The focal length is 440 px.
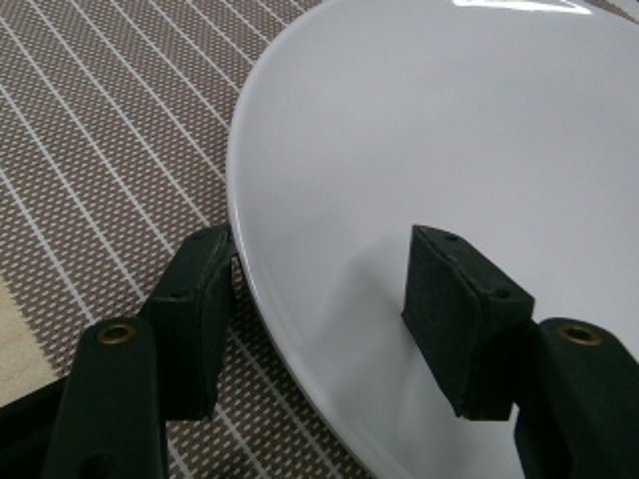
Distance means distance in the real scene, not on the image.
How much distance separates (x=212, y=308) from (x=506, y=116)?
138mm

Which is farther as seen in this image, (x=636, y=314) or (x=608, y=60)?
(x=608, y=60)

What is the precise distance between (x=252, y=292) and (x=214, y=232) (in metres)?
0.016

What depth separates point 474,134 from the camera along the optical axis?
155mm

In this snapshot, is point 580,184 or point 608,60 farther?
point 608,60

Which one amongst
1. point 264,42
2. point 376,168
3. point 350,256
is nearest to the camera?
point 350,256

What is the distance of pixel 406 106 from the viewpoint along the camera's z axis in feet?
0.506

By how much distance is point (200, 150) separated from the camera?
134mm

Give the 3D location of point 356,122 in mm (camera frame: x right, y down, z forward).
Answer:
(12, -38, 142)

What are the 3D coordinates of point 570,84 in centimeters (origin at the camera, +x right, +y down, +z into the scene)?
(9.9, -6.1, 17.9)

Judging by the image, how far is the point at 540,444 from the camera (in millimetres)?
65

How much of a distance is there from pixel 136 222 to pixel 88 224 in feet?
0.042

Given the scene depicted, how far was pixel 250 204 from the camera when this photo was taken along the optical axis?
99mm

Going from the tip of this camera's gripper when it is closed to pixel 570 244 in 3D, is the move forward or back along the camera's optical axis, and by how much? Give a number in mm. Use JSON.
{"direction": "forward", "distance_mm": 19}

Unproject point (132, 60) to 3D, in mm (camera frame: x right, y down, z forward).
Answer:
(-66, -63, 147)

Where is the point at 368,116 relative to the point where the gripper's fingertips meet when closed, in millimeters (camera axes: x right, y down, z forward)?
(15, -48, 31)

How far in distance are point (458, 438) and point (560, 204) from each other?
88 millimetres

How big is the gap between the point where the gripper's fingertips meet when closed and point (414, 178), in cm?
4.4

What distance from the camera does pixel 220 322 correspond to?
0.272 feet

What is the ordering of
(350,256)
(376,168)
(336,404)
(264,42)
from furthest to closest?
(264,42) → (376,168) → (350,256) → (336,404)

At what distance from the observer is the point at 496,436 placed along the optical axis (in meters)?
0.092

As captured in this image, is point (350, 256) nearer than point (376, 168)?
Yes

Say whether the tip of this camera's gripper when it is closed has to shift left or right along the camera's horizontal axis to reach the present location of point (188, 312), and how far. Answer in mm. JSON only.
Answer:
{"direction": "left", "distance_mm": 22}

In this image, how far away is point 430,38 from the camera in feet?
0.562

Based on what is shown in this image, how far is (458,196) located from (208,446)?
0.097 meters

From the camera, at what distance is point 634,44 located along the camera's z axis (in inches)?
7.10

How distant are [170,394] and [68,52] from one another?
0.132 m
